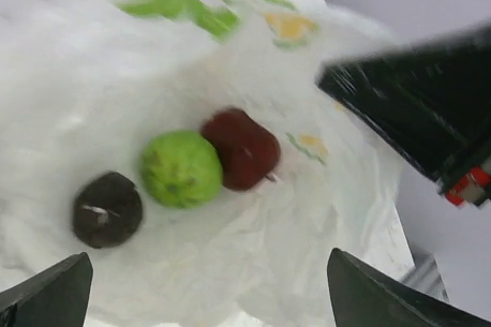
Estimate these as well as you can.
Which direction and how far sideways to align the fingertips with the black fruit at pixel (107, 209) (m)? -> Left: 0.080 m.
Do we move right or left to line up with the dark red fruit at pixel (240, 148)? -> Right.
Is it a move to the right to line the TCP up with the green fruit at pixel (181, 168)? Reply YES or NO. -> NO.
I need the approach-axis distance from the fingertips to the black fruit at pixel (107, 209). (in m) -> 0.129 m.
